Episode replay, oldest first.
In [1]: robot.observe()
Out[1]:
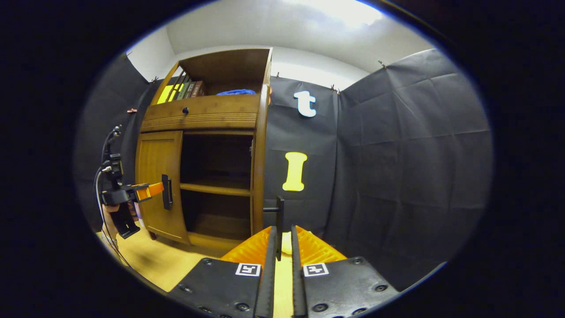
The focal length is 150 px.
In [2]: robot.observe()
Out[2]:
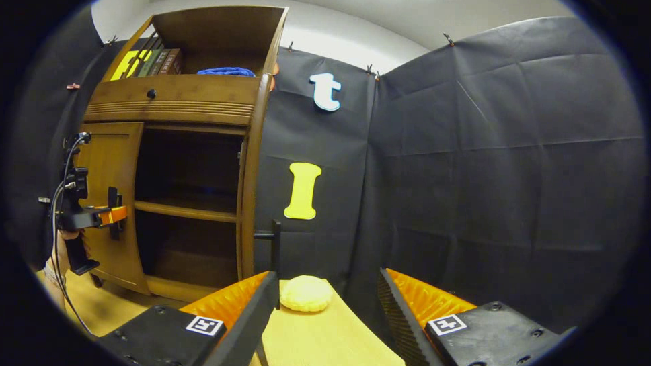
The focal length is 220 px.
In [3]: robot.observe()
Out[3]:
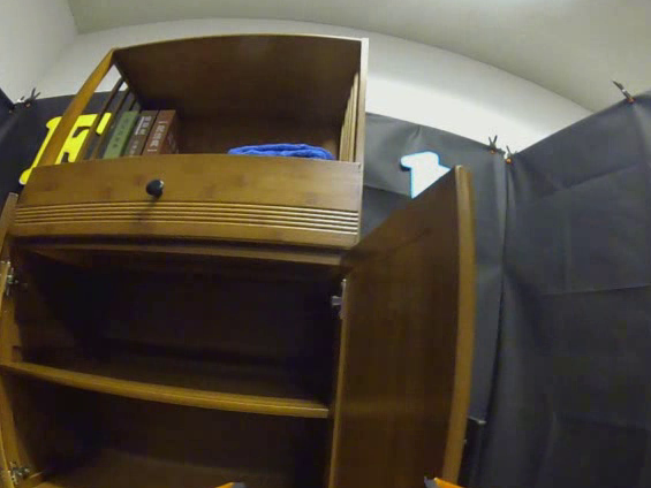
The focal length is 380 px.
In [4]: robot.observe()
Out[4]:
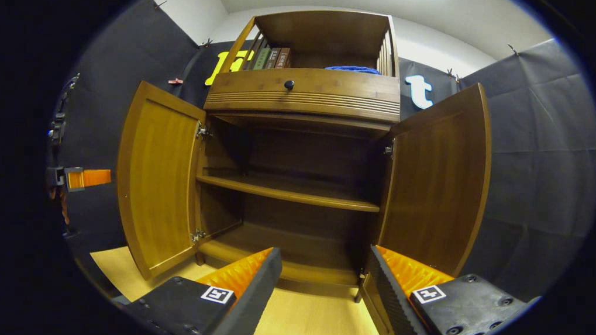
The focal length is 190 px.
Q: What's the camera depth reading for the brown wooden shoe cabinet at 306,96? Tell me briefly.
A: 42.9 cm or so.
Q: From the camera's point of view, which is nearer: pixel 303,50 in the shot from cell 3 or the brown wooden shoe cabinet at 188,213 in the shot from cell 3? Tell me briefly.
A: That's the brown wooden shoe cabinet at 188,213 in the shot from cell 3.
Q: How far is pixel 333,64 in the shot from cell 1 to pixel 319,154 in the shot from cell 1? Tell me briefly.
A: It comes to 151.7 cm.
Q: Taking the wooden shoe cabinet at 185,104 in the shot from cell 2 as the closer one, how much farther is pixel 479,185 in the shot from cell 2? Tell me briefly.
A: About 20.5 cm.
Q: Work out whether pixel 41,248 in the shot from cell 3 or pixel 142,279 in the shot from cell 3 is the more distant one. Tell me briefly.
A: I think pixel 142,279 in the shot from cell 3.
